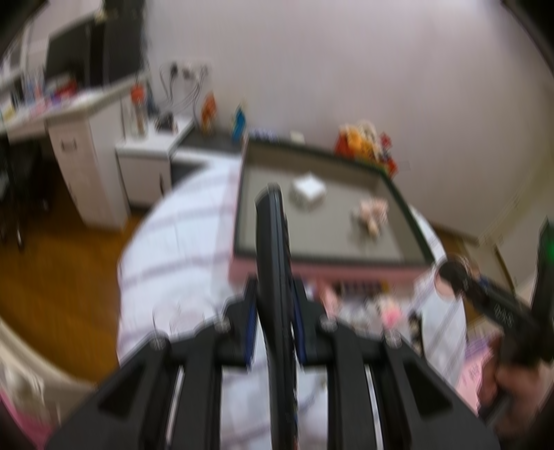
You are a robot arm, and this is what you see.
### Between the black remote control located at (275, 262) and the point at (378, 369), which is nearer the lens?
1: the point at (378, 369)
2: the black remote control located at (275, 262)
1: the point at (378, 369)

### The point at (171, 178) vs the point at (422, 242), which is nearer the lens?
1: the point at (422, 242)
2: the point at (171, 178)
1: the point at (422, 242)

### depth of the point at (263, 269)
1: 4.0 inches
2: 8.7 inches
1: 4.0 inches

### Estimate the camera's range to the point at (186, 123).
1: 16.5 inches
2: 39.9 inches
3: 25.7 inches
2: 39.9 inches

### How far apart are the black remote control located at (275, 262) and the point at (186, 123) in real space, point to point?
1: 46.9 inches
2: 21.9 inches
1: 46.9 inches

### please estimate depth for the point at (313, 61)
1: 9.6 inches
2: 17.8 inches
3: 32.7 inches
3: 32.7 inches

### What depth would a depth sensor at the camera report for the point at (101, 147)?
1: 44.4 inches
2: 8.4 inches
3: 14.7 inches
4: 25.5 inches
4: 25.5 inches

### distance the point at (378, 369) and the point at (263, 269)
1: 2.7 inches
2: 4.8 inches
1: 2.7 inches

